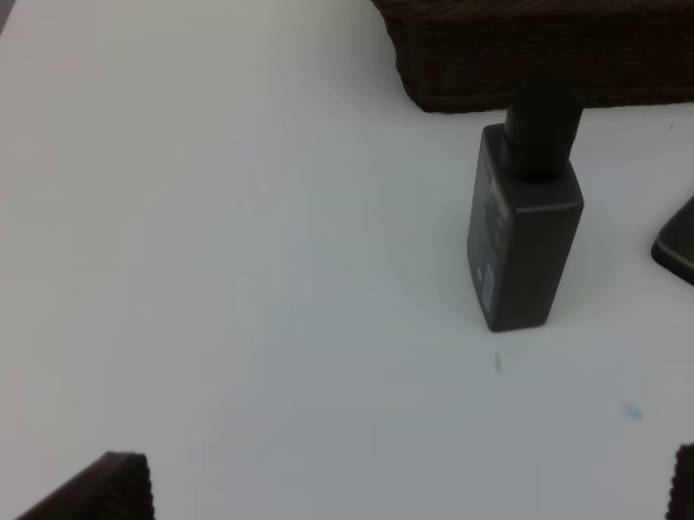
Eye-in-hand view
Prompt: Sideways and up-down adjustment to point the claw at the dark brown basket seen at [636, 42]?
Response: Right 14.8 cm, then up 3.0 cm

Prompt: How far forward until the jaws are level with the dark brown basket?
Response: 38.5 cm

